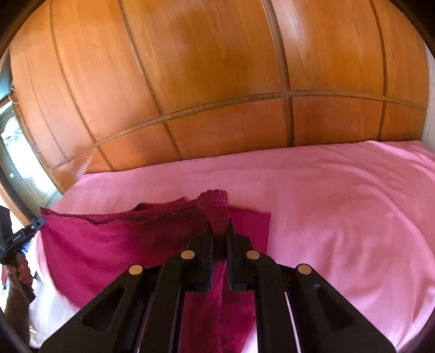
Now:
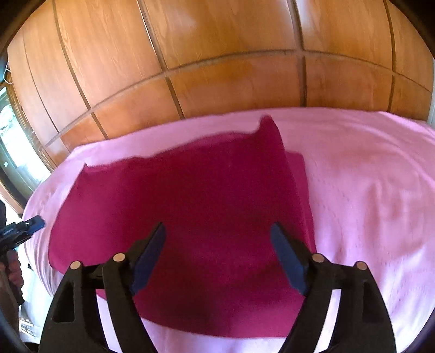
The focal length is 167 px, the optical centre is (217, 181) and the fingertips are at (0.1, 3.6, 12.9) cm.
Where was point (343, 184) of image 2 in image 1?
[304, 237]
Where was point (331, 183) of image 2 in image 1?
[292, 237]
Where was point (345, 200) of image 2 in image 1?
[301, 253]
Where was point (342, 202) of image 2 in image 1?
[298, 255]
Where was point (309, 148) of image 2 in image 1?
[282, 199]
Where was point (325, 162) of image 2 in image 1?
[292, 216]
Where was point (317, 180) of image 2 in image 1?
[279, 235]
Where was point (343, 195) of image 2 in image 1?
[301, 248]
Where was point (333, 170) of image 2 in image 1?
[298, 224]
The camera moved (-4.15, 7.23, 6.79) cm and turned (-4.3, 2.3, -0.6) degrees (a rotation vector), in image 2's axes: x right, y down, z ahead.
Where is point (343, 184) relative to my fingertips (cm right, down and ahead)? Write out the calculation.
In image 1: (304, 237)
Lens distortion: too large to triangulate
Estimated depth ~ 18.8 cm
Right of the camera ~ 18.0 cm
Down from the camera ~ 0.4 cm
Offset = (right, down, depth) - fingertips = (18.0, 0.4, 18.8) - (0.1, 3.6, 12.9) = (17.9, -3.2, 5.9) cm
Would the fingertips close on that exact spot? no
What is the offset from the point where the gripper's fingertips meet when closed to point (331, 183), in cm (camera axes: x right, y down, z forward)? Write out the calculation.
In image 1: (292, 237)
Lens distortion: too large to triangulate
Estimated depth ~ 19.6 cm
Right of the camera ~ 16.1 cm
Down from the camera ~ 0.2 cm
Offset = (right, down, depth) - fingertips = (16.1, 0.2, 19.6) - (0.1, 3.6, 12.9) = (16.0, -3.4, 6.7) cm
Would the fingertips close on that exact spot? no
